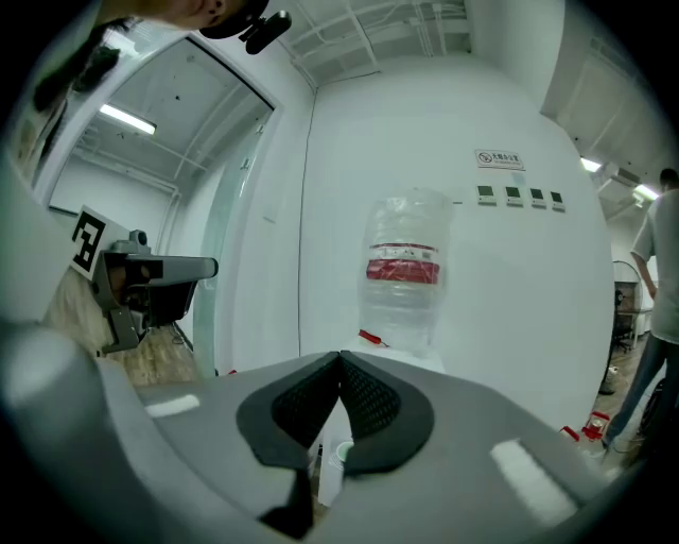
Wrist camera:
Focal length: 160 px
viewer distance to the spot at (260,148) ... 0.875 m.
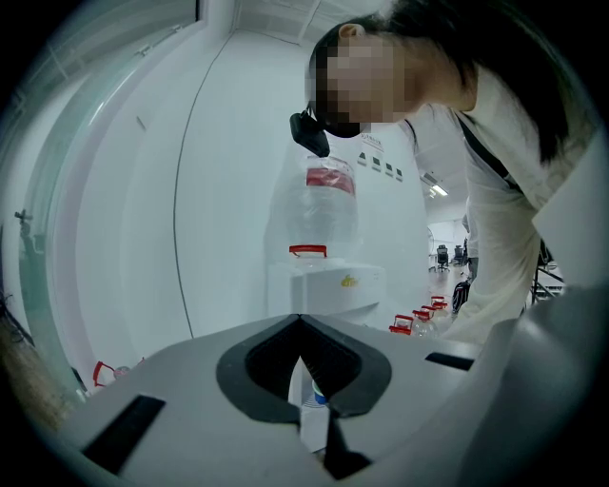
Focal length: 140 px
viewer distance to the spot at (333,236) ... 0.397 m.
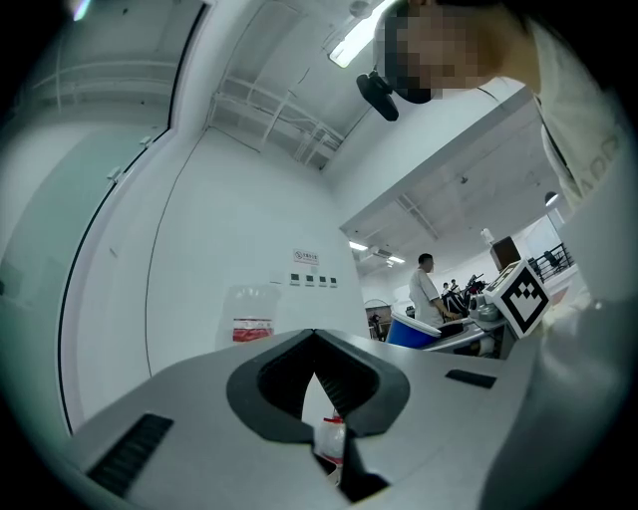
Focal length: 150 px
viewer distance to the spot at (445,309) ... 1.486 m.
